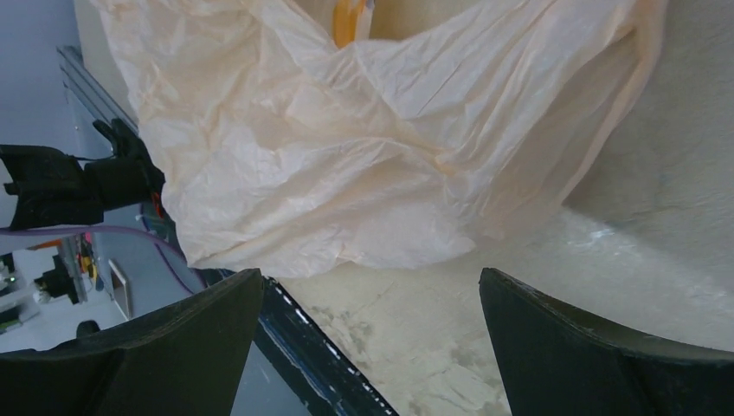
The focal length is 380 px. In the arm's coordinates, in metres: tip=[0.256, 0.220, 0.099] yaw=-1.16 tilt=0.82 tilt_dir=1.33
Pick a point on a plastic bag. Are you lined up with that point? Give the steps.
Plastic bag: pixel (376, 152)
Spot straight below the gripper: (423, 247)
Error right in the picture ~ -0.013 m
Error up in the picture ~ 0.046 m
Picture right, in the arm's axes = (cos(yaw), sin(yaw)) = (cos(-1.16), sin(-1.16)) = (0.399, -0.917)
Picture up, in the arm's axes = (-sin(yaw), cos(yaw)) = (0.917, 0.399)
Move = error right * picture right + error up * picture up = -0.013 * (0.399, -0.917) + 0.046 * (0.917, 0.399) = (0.037, 0.030) m
New position = tip + move = (0.256, 0.220) + (0.037, 0.030) = (0.293, 0.250) m
Length of the move = sqrt(0.037**2 + 0.030**2) = 0.048 m
Lined up (within 0.02 m)? 0.048 >= 0.02, so no
